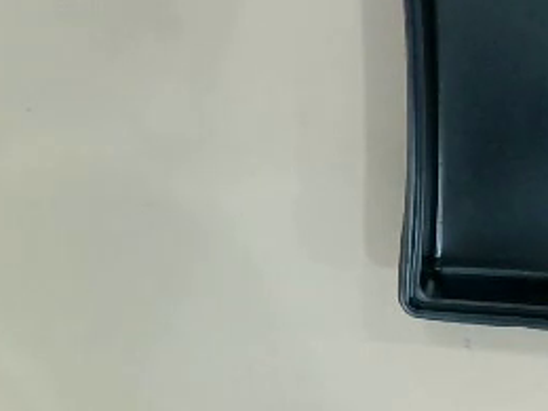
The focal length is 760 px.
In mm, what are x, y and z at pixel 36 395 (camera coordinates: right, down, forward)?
(-140, 113, 422)

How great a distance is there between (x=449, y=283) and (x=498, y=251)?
0.091ft

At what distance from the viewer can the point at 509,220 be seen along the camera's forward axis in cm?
33.0

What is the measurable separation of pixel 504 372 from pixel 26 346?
26.6 cm

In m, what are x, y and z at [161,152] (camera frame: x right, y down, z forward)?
(-0.055, -0.026, 0.368)

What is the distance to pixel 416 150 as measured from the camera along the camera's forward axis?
30.7 cm

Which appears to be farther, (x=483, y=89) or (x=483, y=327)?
(x=483, y=327)

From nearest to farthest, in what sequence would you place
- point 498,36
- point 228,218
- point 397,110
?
point 498,36 → point 397,110 → point 228,218

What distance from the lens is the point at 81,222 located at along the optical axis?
0.388m

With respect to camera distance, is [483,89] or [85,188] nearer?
[483,89]

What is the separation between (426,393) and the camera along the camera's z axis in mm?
359

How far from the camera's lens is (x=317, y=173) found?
351 mm

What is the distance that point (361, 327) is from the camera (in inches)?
14.20

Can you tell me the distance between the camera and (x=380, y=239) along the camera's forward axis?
35.0 cm

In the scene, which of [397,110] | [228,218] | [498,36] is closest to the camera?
[498,36]

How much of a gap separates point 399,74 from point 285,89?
53mm

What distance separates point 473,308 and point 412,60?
10.6 cm

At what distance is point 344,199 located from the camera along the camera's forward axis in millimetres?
350

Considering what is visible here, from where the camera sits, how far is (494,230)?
1.091ft

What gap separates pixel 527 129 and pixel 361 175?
7.9cm

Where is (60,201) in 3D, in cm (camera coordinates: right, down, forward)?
(-11.3, -0.3, 38.8)

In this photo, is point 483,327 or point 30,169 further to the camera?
point 30,169

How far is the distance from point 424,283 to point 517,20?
0.121 metres
